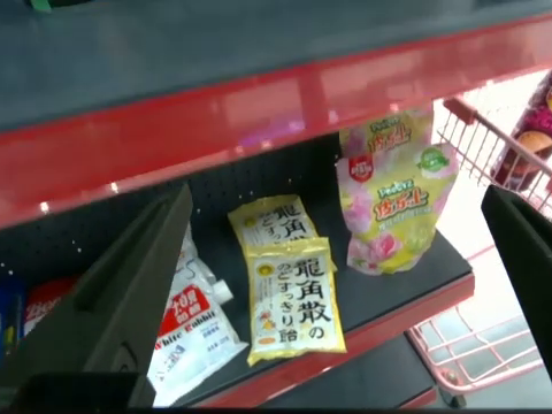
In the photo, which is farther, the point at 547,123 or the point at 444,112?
the point at 444,112

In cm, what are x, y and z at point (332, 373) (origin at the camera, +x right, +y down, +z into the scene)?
(13.6, 39.6, 87.9)

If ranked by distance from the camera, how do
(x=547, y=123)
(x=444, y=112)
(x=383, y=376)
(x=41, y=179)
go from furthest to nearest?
(x=383, y=376) > (x=444, y=112) > (x=547, y=123) > (x=41, y=179)

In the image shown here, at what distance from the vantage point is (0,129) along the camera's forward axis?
18.6 cm

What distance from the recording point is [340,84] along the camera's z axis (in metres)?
0.219

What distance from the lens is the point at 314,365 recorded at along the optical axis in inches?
20.56

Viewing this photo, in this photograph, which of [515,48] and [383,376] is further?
[383,376]

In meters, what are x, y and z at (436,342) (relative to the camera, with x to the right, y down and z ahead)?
(0.427, 0.360, 0.958)

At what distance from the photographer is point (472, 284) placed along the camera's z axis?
0.590 m

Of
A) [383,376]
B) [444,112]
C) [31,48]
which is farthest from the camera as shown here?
[383,376]

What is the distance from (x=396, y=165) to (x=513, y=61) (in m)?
0.253

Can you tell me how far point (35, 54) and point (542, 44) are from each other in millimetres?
342

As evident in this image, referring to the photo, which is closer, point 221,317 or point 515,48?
point 515,48

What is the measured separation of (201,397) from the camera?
49.1cm

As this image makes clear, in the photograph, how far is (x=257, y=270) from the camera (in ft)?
1.935

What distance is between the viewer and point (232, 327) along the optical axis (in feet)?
1.788

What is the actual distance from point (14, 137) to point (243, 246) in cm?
46.5

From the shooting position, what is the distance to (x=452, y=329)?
102.9 cm

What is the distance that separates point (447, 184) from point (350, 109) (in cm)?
35.5

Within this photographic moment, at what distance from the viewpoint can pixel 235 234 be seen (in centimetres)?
66.9

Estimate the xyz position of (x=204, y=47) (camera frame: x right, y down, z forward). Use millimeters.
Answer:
(-42, -95, 232)

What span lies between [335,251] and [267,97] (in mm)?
452

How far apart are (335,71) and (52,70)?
159mm
